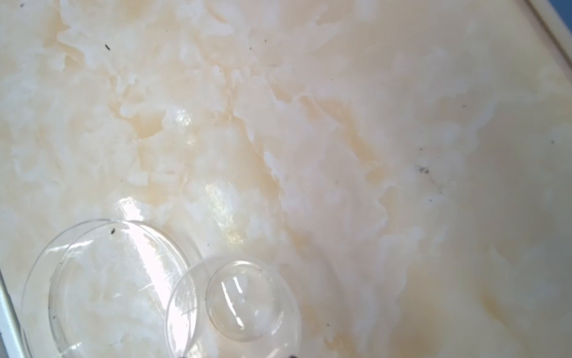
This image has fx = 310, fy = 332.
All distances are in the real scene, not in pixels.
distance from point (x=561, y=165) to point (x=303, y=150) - 12 centimeters
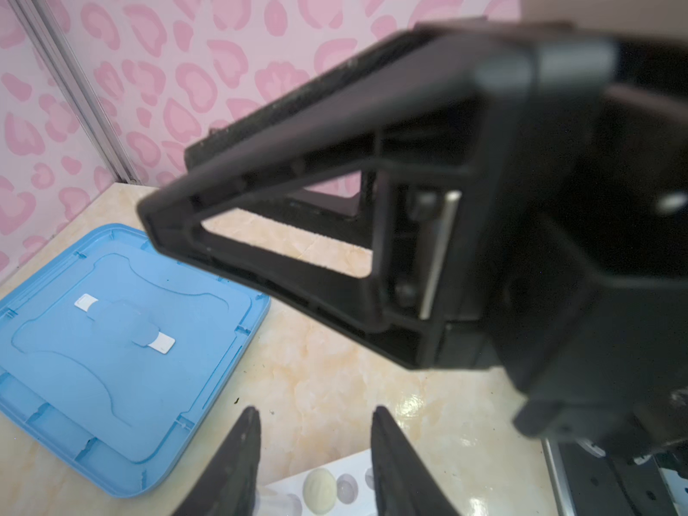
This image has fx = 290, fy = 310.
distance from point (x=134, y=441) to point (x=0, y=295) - 33 centimeters
